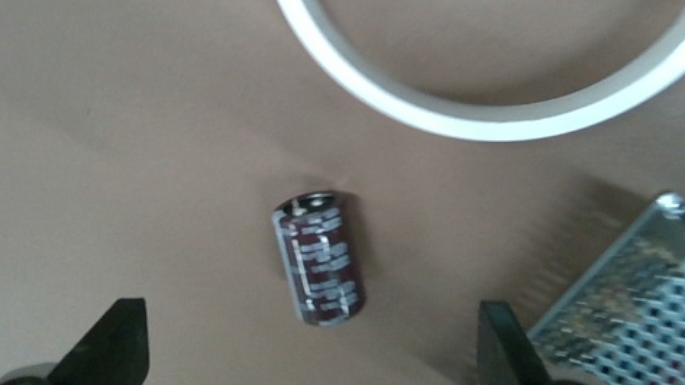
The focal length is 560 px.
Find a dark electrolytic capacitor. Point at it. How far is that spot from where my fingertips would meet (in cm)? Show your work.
Where the fingertips would meet: at (312, 331), depth: about 16.4 cm
Dark electrolytic capacitor: at (309, 222), depth: about 21.6 cm
Forward = object depth - fingertip depth = 21.6 - 16.4 = 5.2 cm
Right of the fingertips: about -0.4 cm
Down from the fingertips: about -2.3 cm
Total distance = sqrt(forward^2 + right^2 + down^2) = sqrt(5.2^2 + (-0.4)^2 + (-2.3)^2) = 5.7 cm
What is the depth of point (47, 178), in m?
0.26
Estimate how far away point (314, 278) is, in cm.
21.7
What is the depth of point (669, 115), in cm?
20.4
